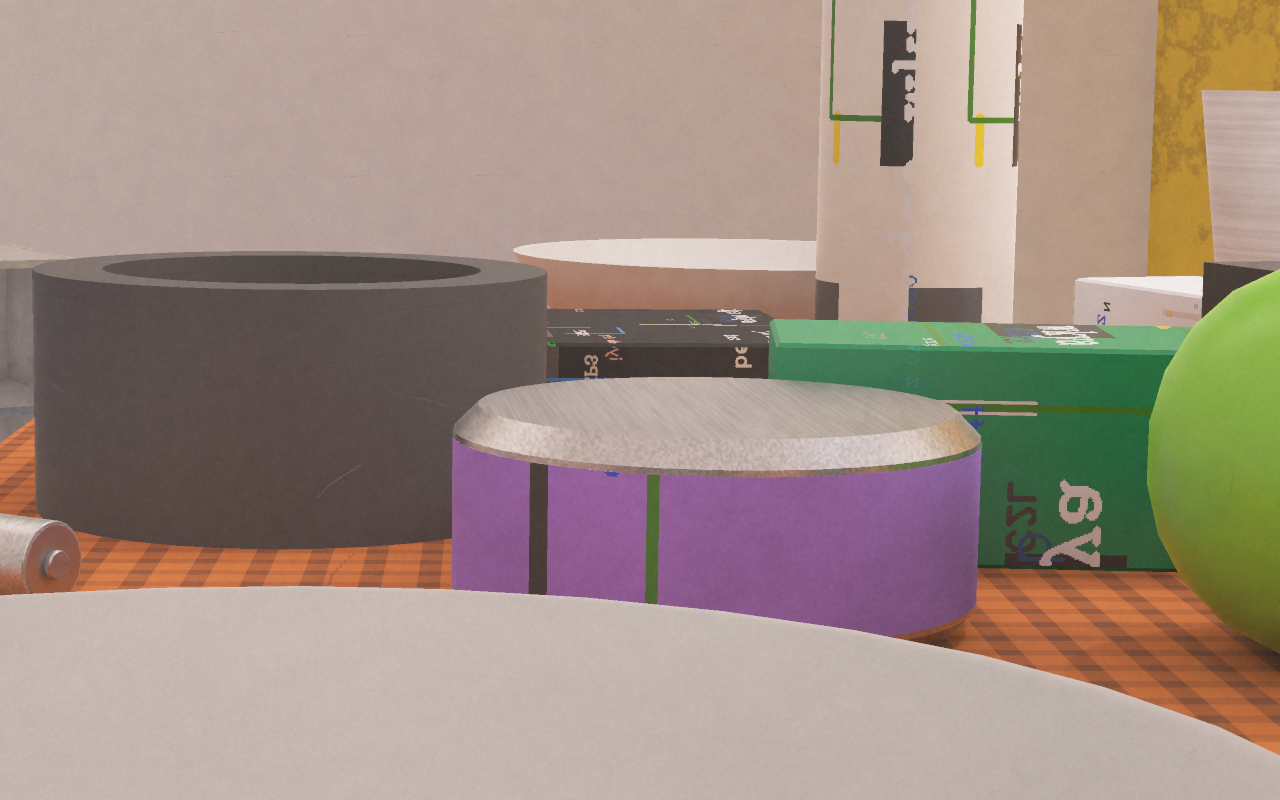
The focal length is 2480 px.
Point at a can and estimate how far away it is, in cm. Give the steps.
Pixel: (724, 500)
Opposite edges: (452, 464), (978, 525)
Size in the image = √((978 − 452)² + (525 − 464)²) = 530 px
True size ≈ 8.3 cm
Depth = focal length × true size ÷ size in the image = 2480 × 8.3 ÷ 530 = 38.8 cm
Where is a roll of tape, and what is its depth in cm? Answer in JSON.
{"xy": [269, 391], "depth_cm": 45.3}
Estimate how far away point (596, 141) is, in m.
3.383
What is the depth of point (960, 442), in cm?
38.2
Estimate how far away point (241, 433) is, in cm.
45.4
